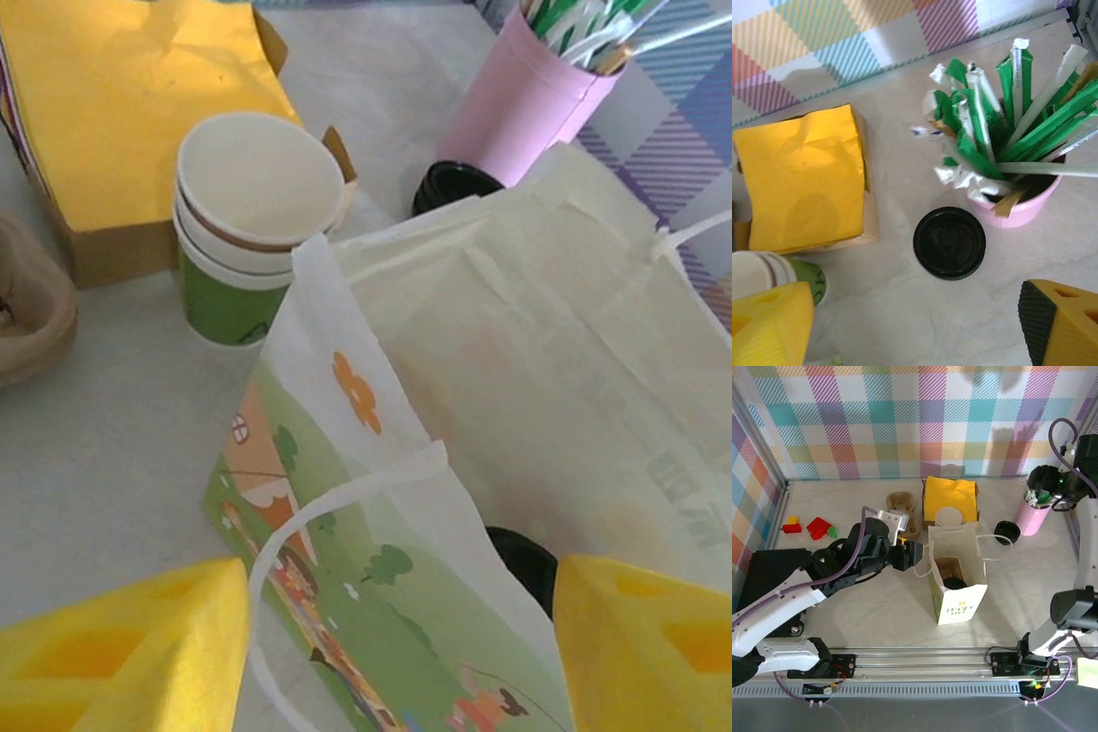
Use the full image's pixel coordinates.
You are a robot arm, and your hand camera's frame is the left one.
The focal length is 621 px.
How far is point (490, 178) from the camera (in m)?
0.551
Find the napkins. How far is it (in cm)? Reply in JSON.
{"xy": [138, 87], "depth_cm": 45.1}
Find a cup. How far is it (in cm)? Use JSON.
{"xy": [255, 213], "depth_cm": 31.3}
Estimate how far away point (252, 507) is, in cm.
29.8
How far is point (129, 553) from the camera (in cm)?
34.6
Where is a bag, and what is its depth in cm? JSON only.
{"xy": [609, 386], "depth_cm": 26.8}
